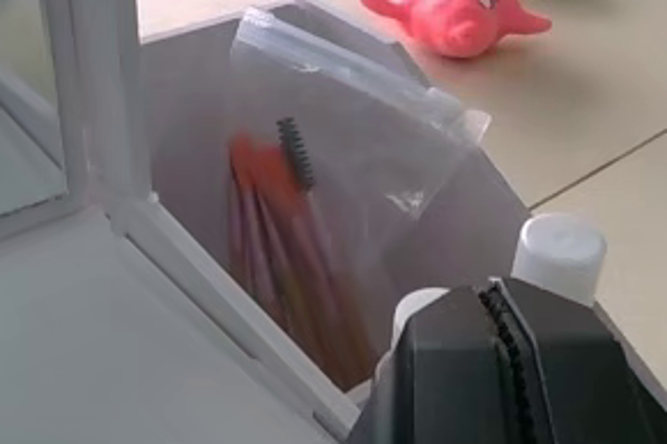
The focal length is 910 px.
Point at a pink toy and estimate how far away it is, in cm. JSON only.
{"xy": [458, 14], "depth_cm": 55.4}
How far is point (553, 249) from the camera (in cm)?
23.5
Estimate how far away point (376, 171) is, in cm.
30.6
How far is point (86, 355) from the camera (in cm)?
19.0
